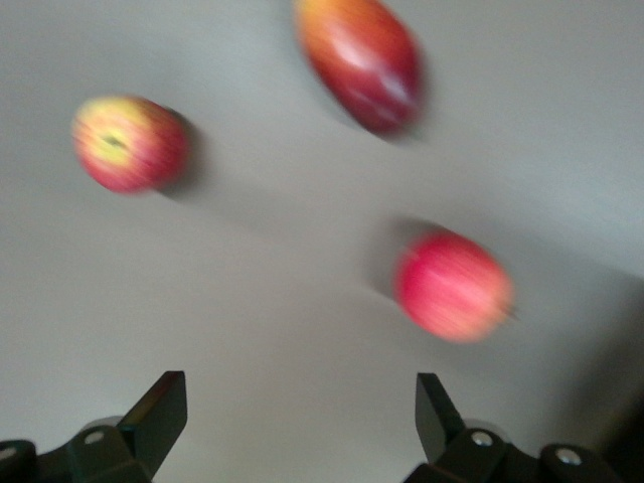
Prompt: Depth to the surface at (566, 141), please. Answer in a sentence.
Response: Looking through the camera, the surface at (566, 141) is about 29.4 cm away.

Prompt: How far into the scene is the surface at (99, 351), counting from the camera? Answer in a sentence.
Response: The range from the camera to the surface at (99, 351) is 41.0 cm.

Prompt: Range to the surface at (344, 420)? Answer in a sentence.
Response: Seen from the camera, the surface at (344, 420) lies at a depth of 38.7 cm.

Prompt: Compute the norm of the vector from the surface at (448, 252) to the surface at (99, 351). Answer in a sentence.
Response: In the real scene, the surface at (448, 252) and the surface at (99, 351) are separated by 36.9 cm, point to point.

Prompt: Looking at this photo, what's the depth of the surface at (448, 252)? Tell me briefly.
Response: The depth of the surface at (448, 252) is 27.4 cm.

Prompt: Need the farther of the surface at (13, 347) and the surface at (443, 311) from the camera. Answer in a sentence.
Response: For the surface at (13, 347) versus the surface at (443, 311), the deeper object is the surface at (13, 347).

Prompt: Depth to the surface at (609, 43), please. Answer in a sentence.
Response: The distance between the lens and the surface at (609, 43) is 27.5 cm.

